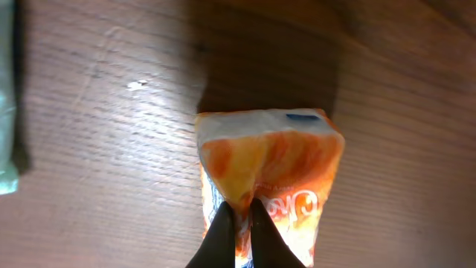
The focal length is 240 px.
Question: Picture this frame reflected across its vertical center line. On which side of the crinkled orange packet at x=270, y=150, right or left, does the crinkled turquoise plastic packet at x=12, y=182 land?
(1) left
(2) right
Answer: (2) right

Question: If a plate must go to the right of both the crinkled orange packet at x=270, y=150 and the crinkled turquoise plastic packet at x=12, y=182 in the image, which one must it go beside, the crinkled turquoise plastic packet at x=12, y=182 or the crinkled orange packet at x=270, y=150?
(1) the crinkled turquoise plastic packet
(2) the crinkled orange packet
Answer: (2) the crinkled orange packet

